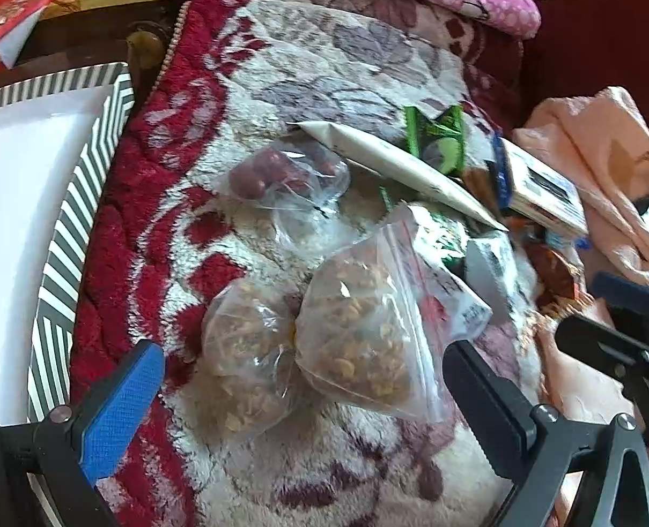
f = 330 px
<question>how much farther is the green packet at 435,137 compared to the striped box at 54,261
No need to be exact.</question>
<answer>about 11 centimetres</answer>
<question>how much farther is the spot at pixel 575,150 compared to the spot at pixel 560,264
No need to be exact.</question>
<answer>about 5 centimetres</answer>
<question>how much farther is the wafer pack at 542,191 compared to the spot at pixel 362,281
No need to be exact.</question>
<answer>about 8 centimetres</answer>
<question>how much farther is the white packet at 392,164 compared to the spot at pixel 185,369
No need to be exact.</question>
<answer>about 4 centimetres</answer>
